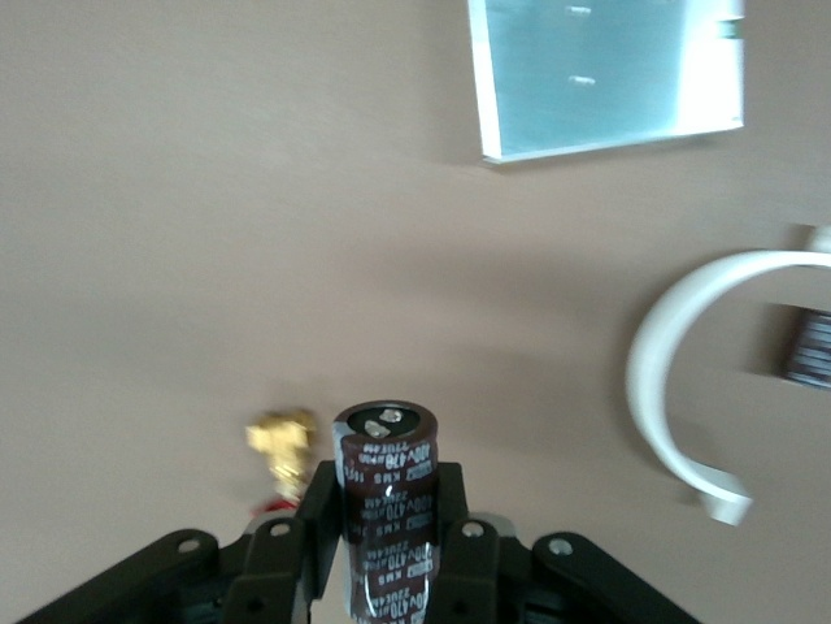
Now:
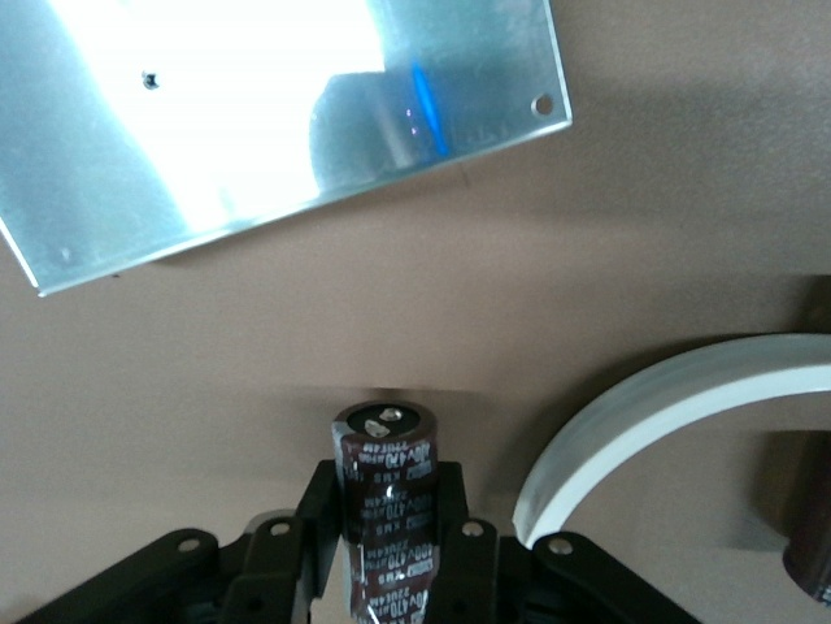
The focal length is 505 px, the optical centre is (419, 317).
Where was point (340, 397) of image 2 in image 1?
[565, 258]
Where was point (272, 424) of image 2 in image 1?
[523, 269]
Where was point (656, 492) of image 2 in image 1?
[713, 333]
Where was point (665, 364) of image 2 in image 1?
[729, 258]
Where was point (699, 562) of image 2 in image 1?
[728, 380]
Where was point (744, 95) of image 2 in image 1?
[778, 138]
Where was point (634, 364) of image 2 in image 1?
[713, 258]
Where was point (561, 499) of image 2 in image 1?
[682, 310]
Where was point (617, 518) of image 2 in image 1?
[691, 347]
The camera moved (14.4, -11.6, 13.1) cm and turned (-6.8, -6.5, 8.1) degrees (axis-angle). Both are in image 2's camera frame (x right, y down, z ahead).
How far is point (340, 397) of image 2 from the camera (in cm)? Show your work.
Match in image 1: (565, 258)
Lens distortion: small
With the camera's turn undone = (565, 258) rotated by (6.8, 6.5, -8.1) degrees = (619, 167)
Parallax in x = 619 - 340 = 279 px
Pixels from centre = 619 - 419 = 200 px
Depth = (focal length * move right - pixels from centre * move ahead) / parallax = (505 * 14.4 - 200 * 13.1) / 279 = (7272 - 2620) / 279 = 4652 / 279 = 16.7 cm
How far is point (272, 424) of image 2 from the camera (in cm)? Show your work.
Match in image 1: (523, 269)
Lens distortion: small
With the camera's turn undone = (523, 269) rotated by (6.8, 6.5, -8.1) degrees = (574, 186)
Parallax in x = 574 - 272 = 302 px
Pixels from centre = 574 - 419 = 155 px
Depth = (focal length * move right - pixels from centre * move ahead) / parallax = (505 * 14.4 - 155 * 13.1) / 302 = (7272 - 2030.5) / 302 = 5241.5 / 302 = 17.4 cm
